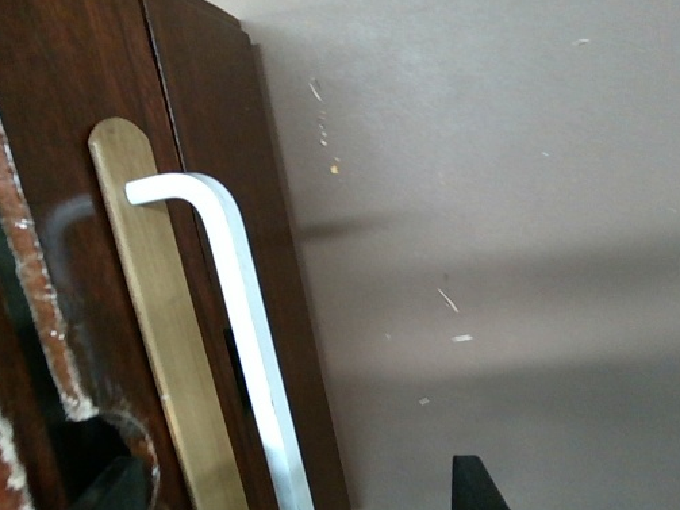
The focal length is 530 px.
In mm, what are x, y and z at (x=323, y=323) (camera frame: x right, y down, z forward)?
(-10, 43, 324)

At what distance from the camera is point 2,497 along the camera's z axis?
130 mm

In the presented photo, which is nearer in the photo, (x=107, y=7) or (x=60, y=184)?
(x=60, y=184)

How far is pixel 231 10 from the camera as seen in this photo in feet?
0.986

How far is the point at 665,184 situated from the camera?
263 mm

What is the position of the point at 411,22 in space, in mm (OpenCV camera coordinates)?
(38, -122, 279)

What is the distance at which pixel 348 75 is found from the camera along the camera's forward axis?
29.2 cm

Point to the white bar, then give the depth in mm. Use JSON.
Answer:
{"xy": [253, 374], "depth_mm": 167}

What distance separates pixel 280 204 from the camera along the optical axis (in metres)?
0.303

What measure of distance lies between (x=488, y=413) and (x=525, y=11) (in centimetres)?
22.0

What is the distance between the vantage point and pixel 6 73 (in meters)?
0.133

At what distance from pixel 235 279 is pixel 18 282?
5.9 centimetres

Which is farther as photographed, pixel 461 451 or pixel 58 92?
pixel 461 451

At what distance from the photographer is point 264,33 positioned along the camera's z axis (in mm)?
299

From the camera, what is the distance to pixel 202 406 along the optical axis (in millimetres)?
179

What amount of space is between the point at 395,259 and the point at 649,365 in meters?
0.149

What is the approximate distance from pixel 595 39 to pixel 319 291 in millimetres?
197

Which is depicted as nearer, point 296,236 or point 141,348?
point 141,348
